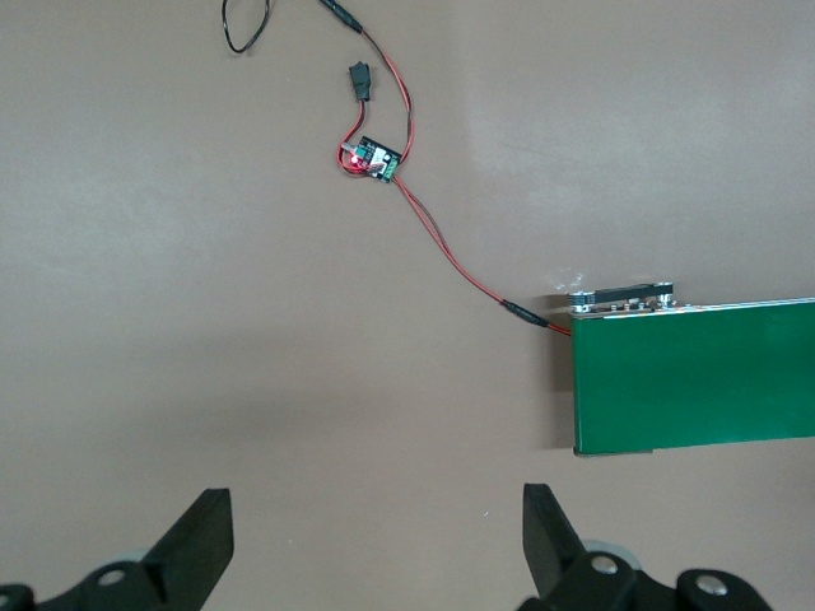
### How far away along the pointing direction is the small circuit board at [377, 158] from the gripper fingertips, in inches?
15.8 in

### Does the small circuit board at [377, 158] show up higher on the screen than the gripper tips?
yes

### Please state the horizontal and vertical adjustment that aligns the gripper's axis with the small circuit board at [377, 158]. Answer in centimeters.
left by 2.8 cm, up by 19.7 cm

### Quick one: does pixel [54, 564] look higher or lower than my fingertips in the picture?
lower

